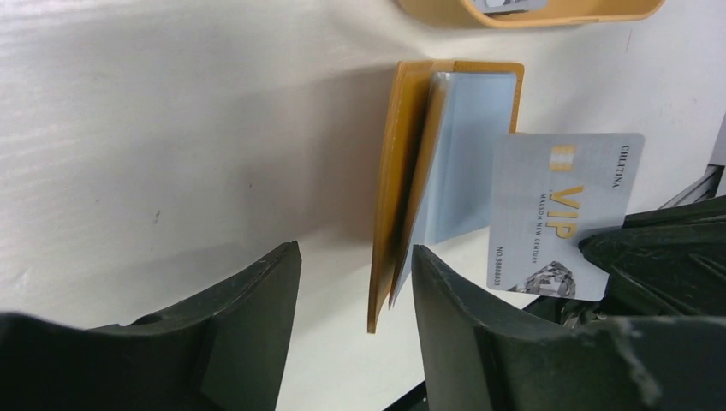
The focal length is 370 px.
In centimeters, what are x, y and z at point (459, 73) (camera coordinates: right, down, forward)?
(4.6, -6.9, 18.7)

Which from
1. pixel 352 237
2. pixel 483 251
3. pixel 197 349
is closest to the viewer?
pixel 197 349

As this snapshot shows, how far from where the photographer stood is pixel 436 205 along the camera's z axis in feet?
0.678

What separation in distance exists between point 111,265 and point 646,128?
0.443 m

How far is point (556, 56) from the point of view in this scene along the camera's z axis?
242 mm

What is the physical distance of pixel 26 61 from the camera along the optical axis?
10.5 cm

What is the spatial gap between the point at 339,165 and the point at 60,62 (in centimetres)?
10.5

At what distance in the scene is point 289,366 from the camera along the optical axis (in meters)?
0.201

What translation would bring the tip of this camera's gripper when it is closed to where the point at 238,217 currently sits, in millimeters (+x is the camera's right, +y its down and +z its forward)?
(-50, -13, 7)

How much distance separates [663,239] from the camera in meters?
0.147

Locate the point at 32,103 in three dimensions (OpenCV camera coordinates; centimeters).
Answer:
(-9.9, -3.2, 10.9)

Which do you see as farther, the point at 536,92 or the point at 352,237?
the point at 536,92

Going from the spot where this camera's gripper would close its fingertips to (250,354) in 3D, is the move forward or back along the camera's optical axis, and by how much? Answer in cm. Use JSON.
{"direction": "back", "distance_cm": 6.3}

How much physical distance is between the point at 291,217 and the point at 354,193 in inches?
1.35

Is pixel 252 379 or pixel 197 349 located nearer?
pixel 197 349

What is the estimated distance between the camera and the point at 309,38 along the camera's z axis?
14.8 cm

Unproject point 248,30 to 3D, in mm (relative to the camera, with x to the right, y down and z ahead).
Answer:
(-44, -66, 135)

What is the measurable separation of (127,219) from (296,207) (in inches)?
2.60

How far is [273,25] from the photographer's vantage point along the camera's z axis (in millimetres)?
139

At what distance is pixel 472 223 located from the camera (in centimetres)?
23.4

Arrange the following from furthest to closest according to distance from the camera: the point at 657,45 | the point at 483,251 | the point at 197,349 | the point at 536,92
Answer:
the point at 657,45 > the point at 483,251 > the point at 536,92 > the point at 197,349

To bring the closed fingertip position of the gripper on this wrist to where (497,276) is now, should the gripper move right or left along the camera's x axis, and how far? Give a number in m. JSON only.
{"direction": "right", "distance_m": 0.072}

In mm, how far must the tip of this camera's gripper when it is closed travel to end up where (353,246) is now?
48

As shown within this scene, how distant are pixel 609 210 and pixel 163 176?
7.06 inches

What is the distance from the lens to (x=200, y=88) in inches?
5.21

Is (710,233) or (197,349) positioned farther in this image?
(710,233)

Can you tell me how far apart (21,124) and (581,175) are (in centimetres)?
19.7
